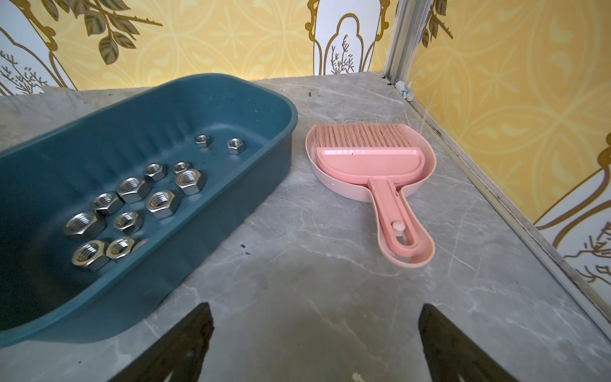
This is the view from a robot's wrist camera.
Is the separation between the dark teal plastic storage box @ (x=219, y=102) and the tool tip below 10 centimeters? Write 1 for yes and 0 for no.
0
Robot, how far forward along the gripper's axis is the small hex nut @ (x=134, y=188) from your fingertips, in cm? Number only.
13.2
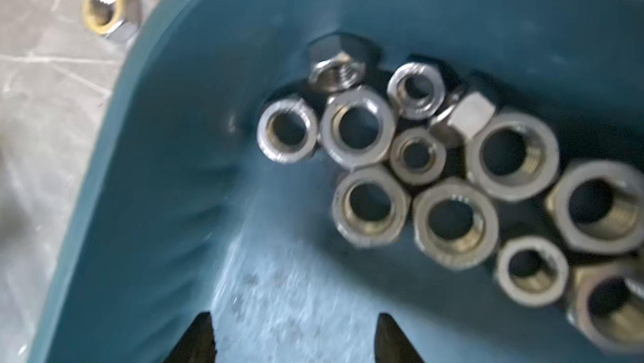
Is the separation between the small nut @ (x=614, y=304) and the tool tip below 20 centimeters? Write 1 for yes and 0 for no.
1
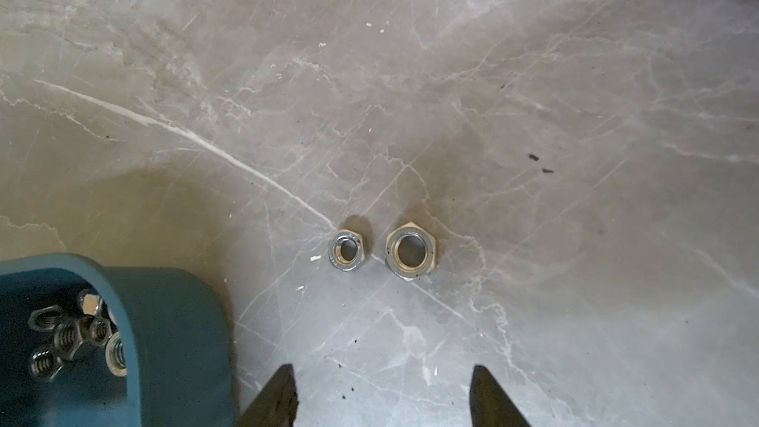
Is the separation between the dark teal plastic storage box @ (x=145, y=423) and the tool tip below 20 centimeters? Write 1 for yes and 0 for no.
1
